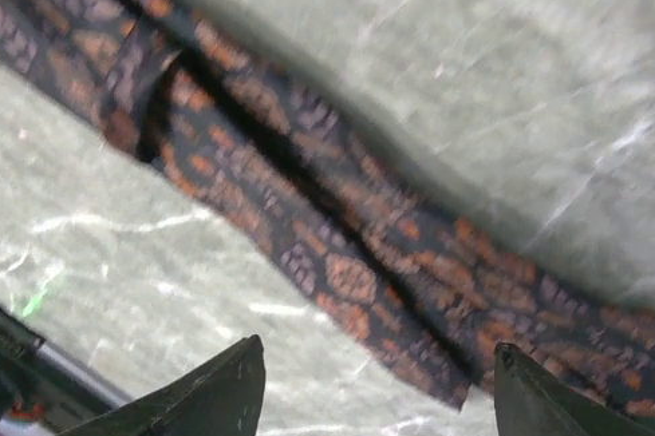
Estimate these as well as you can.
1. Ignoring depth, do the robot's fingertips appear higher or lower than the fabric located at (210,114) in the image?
lower
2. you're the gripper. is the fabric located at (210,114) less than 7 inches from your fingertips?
yes
